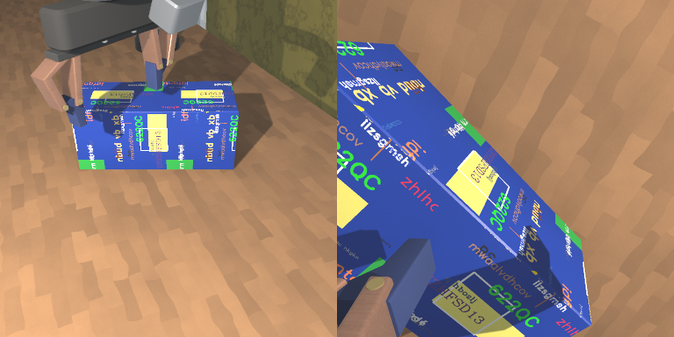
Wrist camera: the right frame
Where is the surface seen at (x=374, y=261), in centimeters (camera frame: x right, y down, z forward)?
(-6.1, 4.4, 14.9)

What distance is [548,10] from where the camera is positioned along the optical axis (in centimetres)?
16.3

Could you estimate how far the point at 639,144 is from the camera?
7.09 inches

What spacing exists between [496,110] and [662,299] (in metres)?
0.198

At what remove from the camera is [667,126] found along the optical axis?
17.3 cm

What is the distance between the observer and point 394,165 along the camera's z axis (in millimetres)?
128

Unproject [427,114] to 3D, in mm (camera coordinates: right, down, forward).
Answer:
(-39, -28, 159)

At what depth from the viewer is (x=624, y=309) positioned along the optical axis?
23.1 centimetres

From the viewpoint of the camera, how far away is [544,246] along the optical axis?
16.1 centimetres

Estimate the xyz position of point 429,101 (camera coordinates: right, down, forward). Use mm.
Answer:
(-42, -37, 170)

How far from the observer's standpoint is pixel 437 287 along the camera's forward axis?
0.489ft

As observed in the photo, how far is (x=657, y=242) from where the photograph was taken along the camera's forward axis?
20.4 cm

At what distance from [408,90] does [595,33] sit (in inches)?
4.25

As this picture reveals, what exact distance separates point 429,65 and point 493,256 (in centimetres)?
12.1

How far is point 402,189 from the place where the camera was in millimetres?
131
